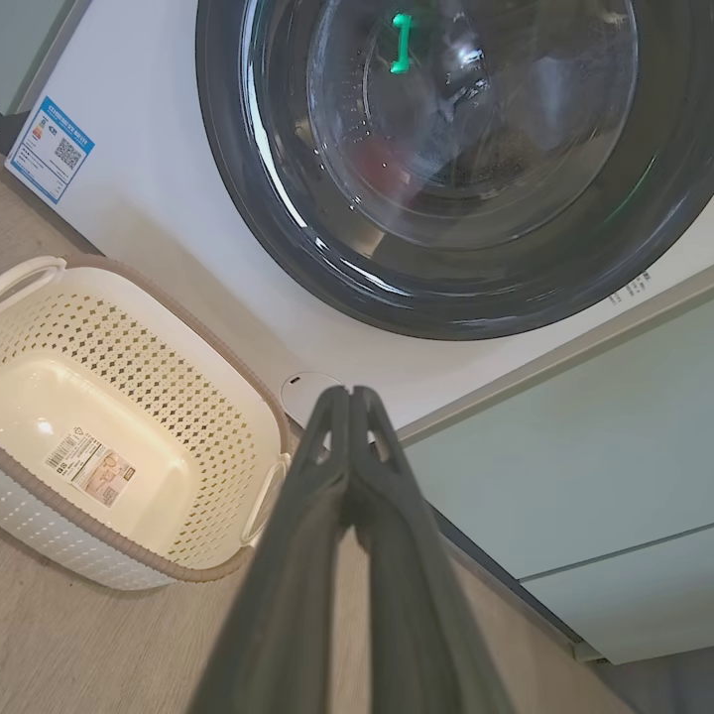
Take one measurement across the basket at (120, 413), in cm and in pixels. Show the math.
Physical size ~ 25.0 cm
Endpoints: (24, 543), (192, 318)
Size in the image = sqrt((192 - 24)**2 + (543 - 318)**2) = 281 px
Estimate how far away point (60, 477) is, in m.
0.476
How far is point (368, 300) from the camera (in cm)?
54.3
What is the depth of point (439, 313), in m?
0.537
